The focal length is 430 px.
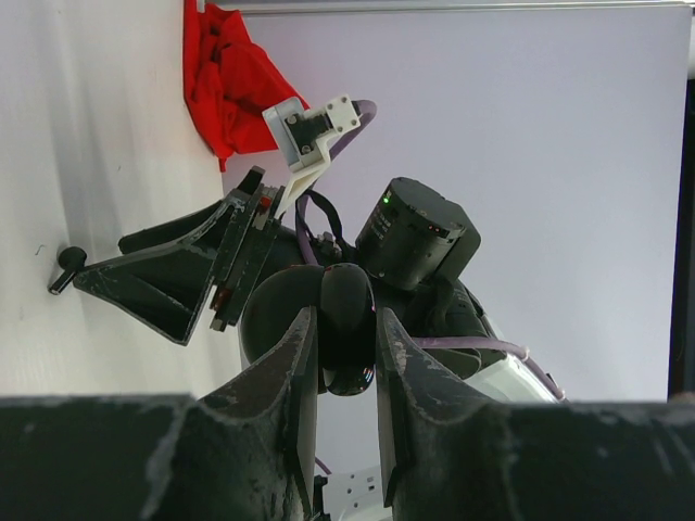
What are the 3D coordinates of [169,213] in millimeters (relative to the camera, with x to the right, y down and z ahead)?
(-196, -49, 449)

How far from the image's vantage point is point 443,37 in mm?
784

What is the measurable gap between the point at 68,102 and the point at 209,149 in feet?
1.23

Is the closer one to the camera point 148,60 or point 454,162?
point 148,60

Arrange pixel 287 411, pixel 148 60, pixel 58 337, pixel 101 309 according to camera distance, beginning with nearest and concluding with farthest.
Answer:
pixel 287 411, pixel 58 337, pixel 101 309, pixel 148 60

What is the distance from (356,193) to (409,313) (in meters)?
0.53

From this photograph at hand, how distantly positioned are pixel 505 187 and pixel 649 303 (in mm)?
416

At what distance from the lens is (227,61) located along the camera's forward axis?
592mm

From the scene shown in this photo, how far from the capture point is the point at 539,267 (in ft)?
2.83

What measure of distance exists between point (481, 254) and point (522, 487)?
2.796 feet

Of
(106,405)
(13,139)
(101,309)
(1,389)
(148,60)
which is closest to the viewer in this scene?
(106,405)

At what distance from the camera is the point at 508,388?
0.36 meters

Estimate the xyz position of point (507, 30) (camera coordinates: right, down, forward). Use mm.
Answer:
(291, -433, 794)

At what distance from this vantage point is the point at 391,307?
11.53 inches

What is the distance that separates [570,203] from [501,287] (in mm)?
219

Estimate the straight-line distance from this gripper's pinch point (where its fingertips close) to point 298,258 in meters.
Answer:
0.14

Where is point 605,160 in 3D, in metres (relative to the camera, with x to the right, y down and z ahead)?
(0.507, -0.201, 0.847)

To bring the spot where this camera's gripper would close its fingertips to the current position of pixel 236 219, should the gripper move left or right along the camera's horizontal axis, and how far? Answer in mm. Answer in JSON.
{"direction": "left", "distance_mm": 64}

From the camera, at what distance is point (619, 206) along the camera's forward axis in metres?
0.86

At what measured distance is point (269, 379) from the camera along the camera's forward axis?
0.279 ft

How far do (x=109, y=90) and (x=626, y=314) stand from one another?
38.97 inches

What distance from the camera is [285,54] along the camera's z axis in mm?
761

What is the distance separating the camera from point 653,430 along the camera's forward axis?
3.3 centimetres

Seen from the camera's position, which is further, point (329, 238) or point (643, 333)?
point (643, 333)

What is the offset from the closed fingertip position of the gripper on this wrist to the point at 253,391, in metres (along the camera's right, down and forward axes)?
(-0.016, 0.005, -0.071)

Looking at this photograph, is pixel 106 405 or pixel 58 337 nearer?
pixel 106 405

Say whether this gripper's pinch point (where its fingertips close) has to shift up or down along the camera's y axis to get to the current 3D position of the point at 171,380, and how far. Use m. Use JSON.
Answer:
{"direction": "down", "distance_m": 0.099}
